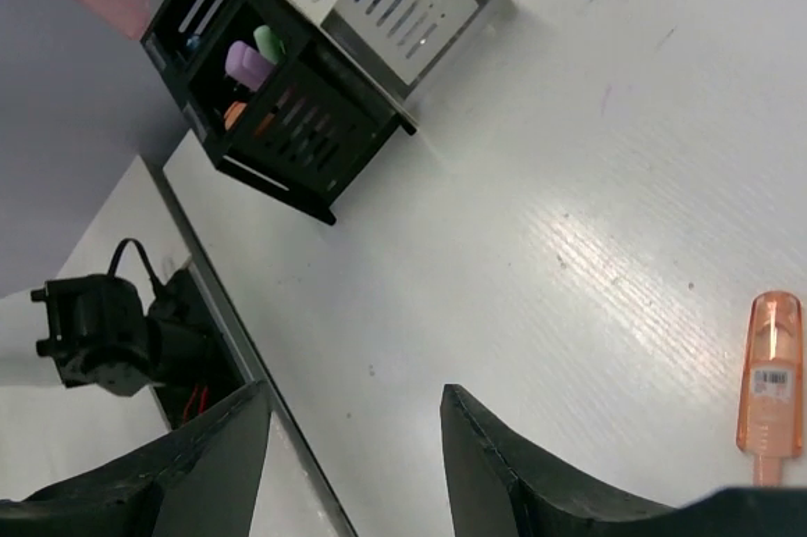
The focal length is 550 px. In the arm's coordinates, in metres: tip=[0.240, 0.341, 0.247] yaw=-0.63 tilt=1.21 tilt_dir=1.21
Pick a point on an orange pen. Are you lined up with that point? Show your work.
Orange pen: pixel (771, 416)
Where the gripper would land if lowered vertically: (579, 436)
Error right in the picture ≈ 0.097 m
Error up in the picture ≈ 0.006 m
Picture right, in the arm's axes = (cos(yaw), sin(yaw)) = (cos(-0.63), sin(-0.63)) = (0.808, -0.589)
Picture up, in the arm's axes = (-sin(yaw), cos(yaw)) = (0.589, 0.808)
Move = error right · picture right + error up · picture up = 0.097 · (0.808, -0.589) + 0.006 · (0.589, 0.808) = (0.082, -0.052) m
New position = tip + move = (0.240, 0.341) + (0.082, -0.052) = (0.322, 0.289) m
Length of the move = √(0.082² + (-0.052)²) = 0.097 m
Lined up (within 0.02 m)? 0.097 ≥ 0.02, so no
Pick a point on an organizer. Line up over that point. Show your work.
Organizer: pixel (295, 138)
Where the gripper would land if lowered vertically: (579, 436)
Error right in the picture ≈ -0.160 m
Error up in the picture ≈ 0.214 m
Picture right, in the arm's axes = (cos(yaw), sin(yaw)) = (cos(-0.63), sin(-0.63)) = (0.808, -0.589)
Picture up, in the arm's axes = (-sin(yaw), cos(yaw)) = (0.589, 0.808)
Move = error right · picture right + error up · picture up = -0.160 · (0.808, -0.589) + 0.214 · (0.589, 0.808) = (-0.003, 0.267) m
New position = tip + move = (0.240, 0.341) + (-0.003, 0.267) = (0.237, 0.608) m
Length of the move = √((-0.003)² + 0.267²) = 0.267 m
Lined up before moving (within 0.02 m)? 0.267 ≥ 0.02, so no
